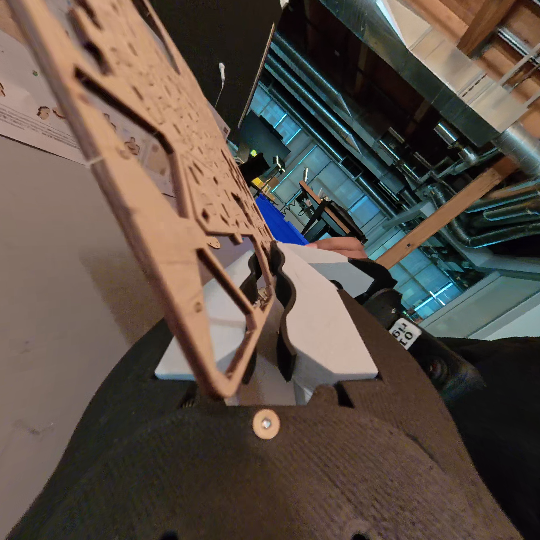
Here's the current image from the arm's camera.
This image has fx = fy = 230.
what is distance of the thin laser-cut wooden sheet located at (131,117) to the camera 5.6cm
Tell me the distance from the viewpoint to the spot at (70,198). 20.7cm
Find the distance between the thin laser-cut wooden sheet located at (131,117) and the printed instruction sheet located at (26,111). 26.3cm
